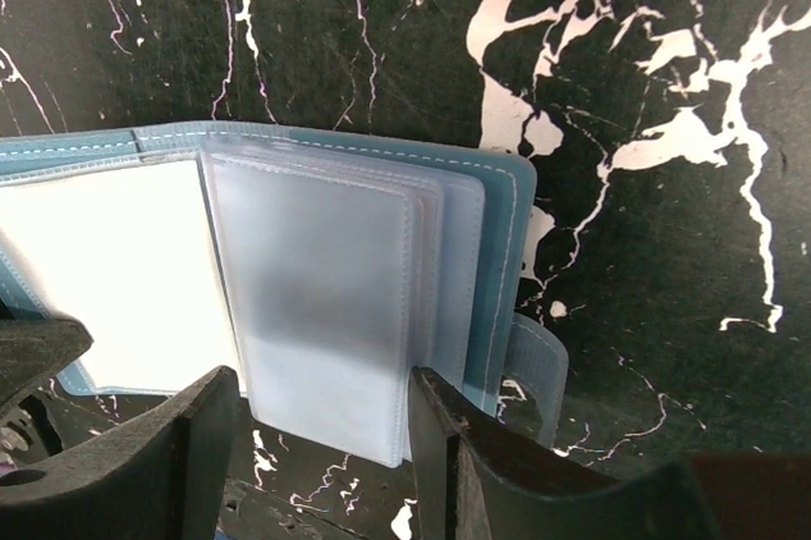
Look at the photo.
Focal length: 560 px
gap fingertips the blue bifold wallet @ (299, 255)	0.033 metres
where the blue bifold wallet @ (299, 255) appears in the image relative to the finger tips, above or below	above
